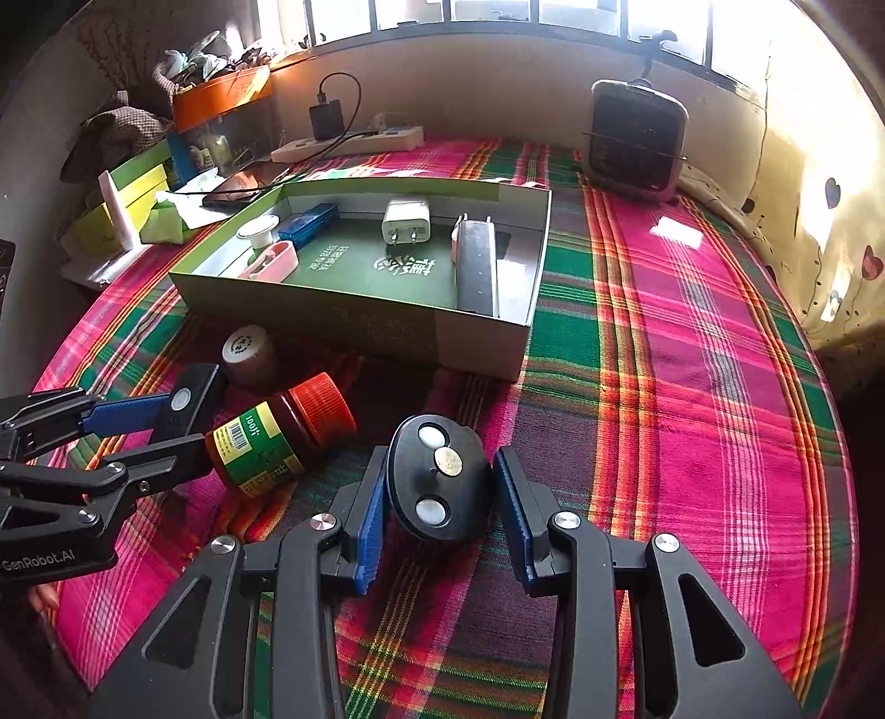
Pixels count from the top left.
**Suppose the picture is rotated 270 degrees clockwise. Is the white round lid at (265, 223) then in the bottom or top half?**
Bottom

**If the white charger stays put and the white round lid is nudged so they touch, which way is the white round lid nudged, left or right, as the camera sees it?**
Right

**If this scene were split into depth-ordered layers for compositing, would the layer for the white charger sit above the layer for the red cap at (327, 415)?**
No

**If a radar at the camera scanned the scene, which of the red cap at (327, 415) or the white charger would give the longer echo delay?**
The white charger

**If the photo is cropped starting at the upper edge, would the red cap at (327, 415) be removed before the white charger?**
No

